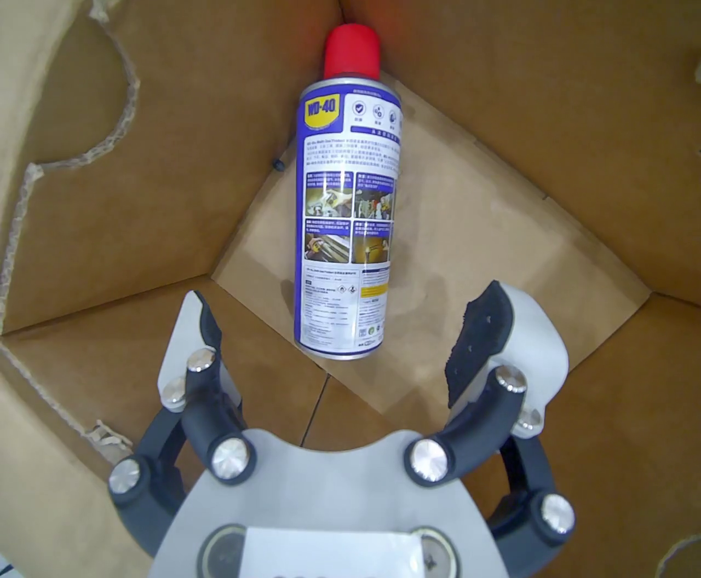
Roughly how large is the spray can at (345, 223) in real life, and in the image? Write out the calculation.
Physical span ≈ 19.4 cm
Edge pixels: (341, 359), (352, 24)
Span in pixels = sqrt((352 - 341)^2 + (359 - 24)^2) = 335 px
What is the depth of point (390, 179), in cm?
14.5
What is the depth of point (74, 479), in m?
0.096
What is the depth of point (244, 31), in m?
0.104
